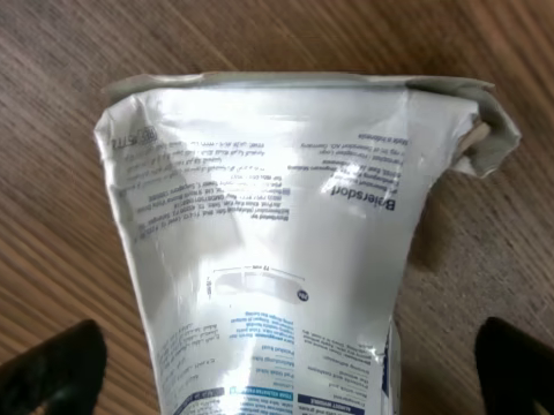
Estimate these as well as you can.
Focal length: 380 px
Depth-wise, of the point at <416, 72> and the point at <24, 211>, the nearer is the point at <416, 72>.
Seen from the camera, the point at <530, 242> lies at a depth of eleven centimetres.
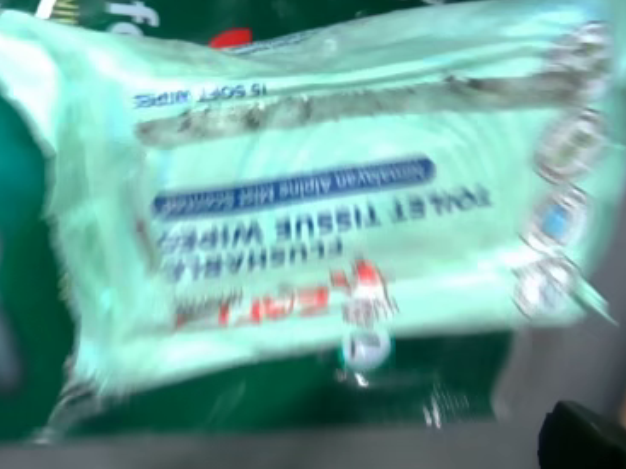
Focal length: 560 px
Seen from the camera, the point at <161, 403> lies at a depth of fourteen centimetres.
